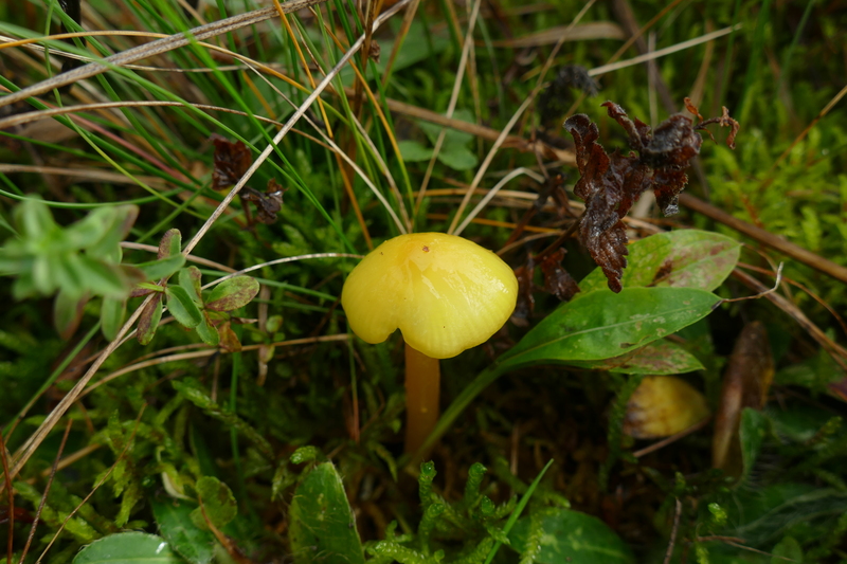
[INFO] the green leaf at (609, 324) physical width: 12 mm
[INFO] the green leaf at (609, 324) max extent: 39 mm
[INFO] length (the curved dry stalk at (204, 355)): 55 mm
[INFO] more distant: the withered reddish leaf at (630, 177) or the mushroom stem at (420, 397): the mushroom stem
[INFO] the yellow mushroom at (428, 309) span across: 33 mm
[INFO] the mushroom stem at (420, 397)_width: 6 mm
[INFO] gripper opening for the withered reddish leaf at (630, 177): 28 mm
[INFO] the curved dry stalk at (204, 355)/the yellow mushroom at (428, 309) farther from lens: the curved dry stalk
